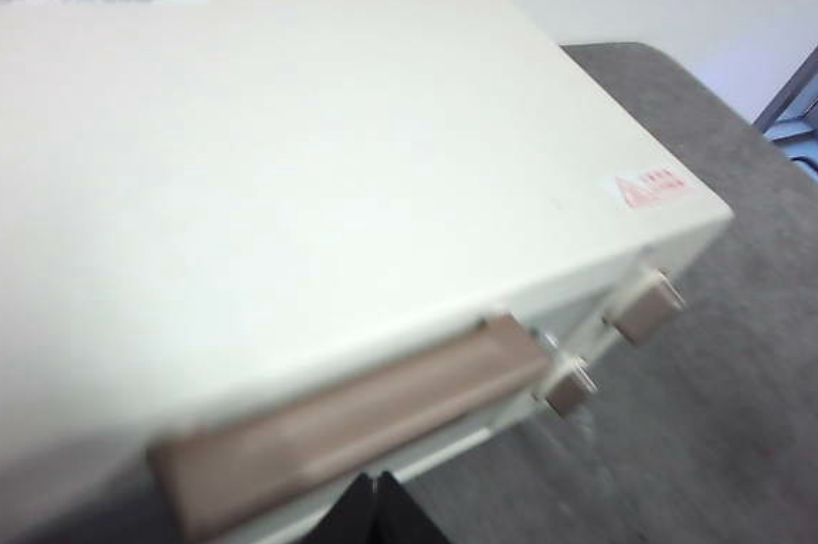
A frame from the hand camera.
<question>if the hand moves 90 millimetres straight ahead, does it still fall short of the handle near (336, 432)</question>
<answer>no</answer>
<question>Is the handle near (336, 432) right of the gripper or left of it? Tell me briefly.</question>
<answer>Going by the photo, left.</answer>
